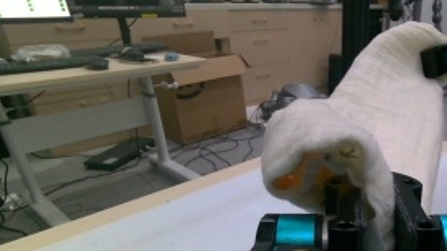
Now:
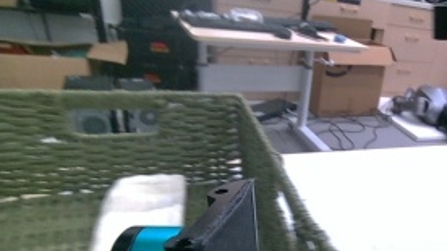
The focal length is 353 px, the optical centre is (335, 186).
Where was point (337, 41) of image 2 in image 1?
[169, 60]
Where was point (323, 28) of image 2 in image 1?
[152, 49]
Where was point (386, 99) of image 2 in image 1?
[253, 108]
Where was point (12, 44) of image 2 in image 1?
out of view
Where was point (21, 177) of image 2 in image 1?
out of view
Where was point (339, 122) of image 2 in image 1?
[209, 144]
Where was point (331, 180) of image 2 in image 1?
[132, 240]
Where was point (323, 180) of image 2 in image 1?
[119, 245]
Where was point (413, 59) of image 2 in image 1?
[269, 61]
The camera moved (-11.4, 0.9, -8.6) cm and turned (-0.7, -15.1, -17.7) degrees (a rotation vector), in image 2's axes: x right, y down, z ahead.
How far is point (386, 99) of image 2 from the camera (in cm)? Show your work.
Match in image 1: (253, 108)
Lens distortion: small
Without the rotation = (253, 108) rotated by (0.7, 15.1, 17.7) degrees = (374, 98)
Disparity in x = 374 - 386 = -12 px
Pixels from centre = 374 - 335 = 39 px
Depth = (focal length · move right - pixels from centre · move ahead) / disparity = (353 · (-11.4) - 39 · (-8.6)) / (-12) = (-4024.2 - (-335.4)) / (-12) = -3688.8 / (-12) = 307.4 cm
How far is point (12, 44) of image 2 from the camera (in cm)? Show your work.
Match in image 1: out of view, so can't triangulate
Estimated depth ≈ 208.6 cm
